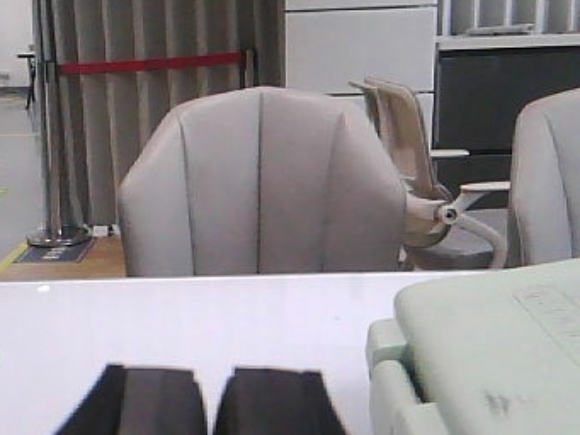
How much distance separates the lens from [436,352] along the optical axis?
0.474 metres

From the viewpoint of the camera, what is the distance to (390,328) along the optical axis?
538mm

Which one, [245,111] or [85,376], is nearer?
[85,376]

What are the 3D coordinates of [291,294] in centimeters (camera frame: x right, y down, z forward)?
(0.2, 8.3, 89.5)

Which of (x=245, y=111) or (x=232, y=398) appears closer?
(x=232, y=398)

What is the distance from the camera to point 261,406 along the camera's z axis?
0.104 metres

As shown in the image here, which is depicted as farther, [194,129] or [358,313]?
[194,129]

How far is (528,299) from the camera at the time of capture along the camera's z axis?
0.521 meters

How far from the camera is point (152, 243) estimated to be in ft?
4.719

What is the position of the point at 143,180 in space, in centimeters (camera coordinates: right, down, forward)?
(-25.3, -6.3, 142.6)

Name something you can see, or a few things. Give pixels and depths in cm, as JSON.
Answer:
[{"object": "lid", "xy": [570, 395], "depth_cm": 39.9}]

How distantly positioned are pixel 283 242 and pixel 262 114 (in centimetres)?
23.8

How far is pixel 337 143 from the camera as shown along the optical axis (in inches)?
58.19

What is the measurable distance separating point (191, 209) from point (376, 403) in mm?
1032

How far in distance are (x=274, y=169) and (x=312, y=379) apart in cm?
141.3

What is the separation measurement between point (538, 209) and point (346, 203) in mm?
309

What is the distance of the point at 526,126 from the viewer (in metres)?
1.394

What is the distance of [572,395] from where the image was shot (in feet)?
1.308
